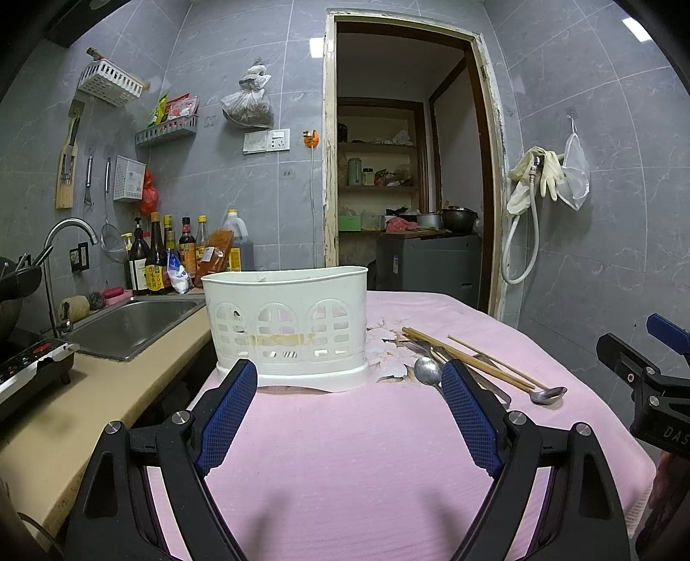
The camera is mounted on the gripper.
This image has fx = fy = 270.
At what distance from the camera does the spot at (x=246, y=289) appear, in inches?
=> 9.7 in
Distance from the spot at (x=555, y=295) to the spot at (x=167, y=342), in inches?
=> 46.1 in
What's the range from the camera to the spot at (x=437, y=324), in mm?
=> 468 mm
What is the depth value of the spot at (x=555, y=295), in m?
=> 0.774 m
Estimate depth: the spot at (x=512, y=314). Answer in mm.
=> 1013 mm
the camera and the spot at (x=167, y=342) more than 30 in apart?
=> no
